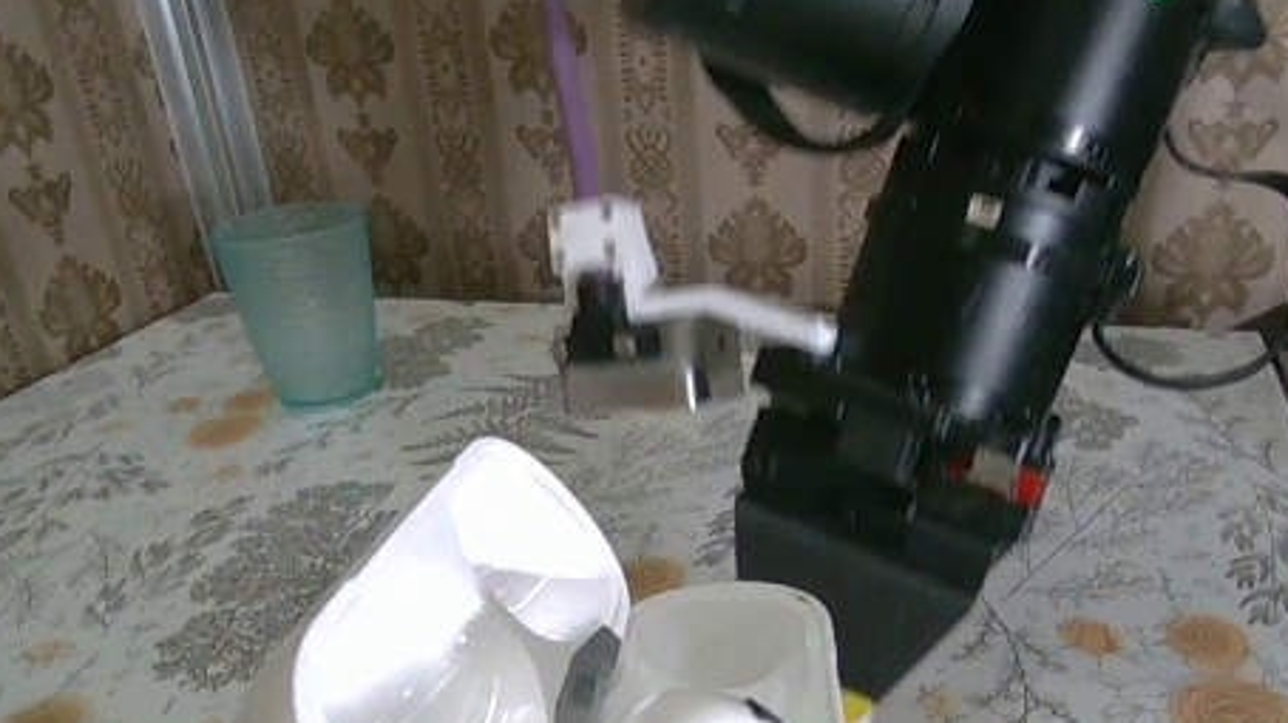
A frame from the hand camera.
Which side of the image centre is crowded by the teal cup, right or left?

Left.

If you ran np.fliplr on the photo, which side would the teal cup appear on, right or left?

Right.

